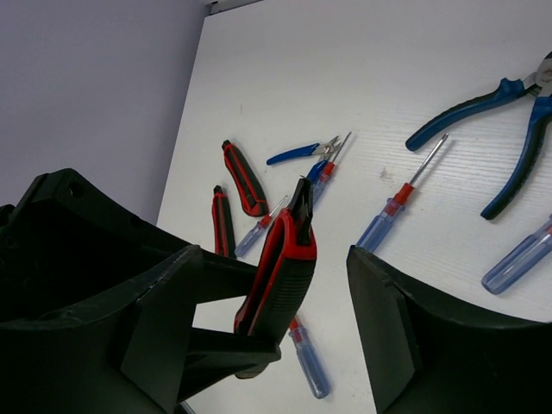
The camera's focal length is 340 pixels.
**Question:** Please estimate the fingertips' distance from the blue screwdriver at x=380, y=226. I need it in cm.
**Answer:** 24.2 centimeters

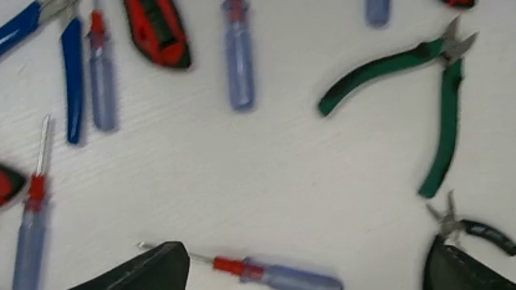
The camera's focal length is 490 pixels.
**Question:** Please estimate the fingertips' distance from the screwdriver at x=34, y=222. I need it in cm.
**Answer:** 26.8 centimeters

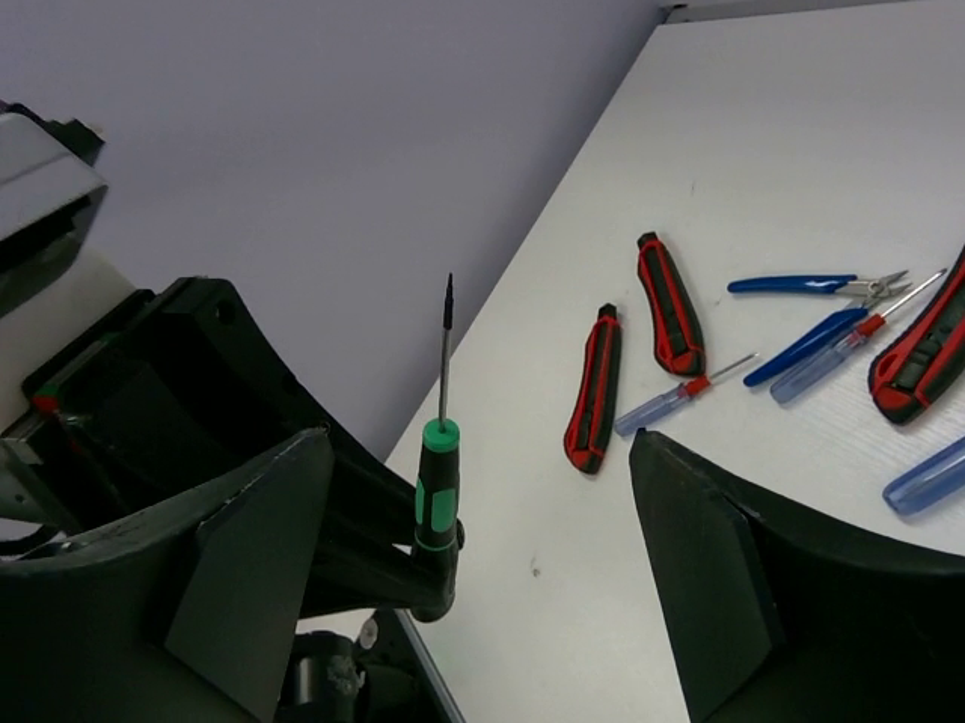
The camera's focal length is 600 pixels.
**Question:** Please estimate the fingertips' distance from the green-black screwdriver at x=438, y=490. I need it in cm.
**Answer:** 2.6 centimeters

